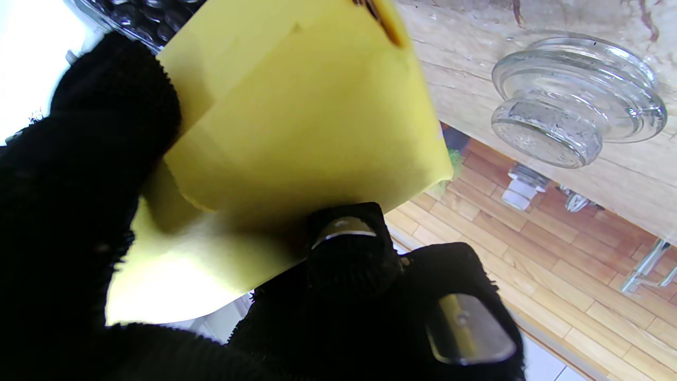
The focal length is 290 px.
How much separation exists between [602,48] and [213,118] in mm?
194

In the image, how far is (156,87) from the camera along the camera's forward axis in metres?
0.065

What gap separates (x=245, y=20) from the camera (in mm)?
66

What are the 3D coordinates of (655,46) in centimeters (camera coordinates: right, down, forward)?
(15.2, -7.2, 13.1)

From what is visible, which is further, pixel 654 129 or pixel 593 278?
pixel 593 278

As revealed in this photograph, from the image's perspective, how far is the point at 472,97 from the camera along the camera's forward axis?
1.000ft

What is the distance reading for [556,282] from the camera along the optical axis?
47.9 cm

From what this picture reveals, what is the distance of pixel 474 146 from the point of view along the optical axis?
0.548m

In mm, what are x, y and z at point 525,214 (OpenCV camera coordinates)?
(345, 24, 508)

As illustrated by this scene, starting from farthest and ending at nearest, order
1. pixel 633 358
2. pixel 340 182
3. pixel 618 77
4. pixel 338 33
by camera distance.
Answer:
pixel 633 358 > pixel 618 77 > pixel 340 182 > pixel 338 33

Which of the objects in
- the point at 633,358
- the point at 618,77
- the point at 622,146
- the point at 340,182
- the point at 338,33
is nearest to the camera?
the point at 338,33

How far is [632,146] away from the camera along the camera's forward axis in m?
0.216

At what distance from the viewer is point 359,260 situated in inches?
2.80

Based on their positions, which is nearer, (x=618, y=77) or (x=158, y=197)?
(x=158, y=197)

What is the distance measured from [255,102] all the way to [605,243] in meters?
0.615

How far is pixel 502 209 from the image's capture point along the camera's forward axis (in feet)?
1.706

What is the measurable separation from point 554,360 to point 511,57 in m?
0.521

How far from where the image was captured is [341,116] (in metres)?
0.075

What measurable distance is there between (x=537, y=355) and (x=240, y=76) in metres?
0.622

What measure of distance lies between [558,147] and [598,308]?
1.503 ft

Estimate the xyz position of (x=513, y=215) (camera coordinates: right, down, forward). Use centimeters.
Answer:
(32.8, 2.6, 51.3)

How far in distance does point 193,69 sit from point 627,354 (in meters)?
0.668

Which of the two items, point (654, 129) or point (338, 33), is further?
point (654, 129)
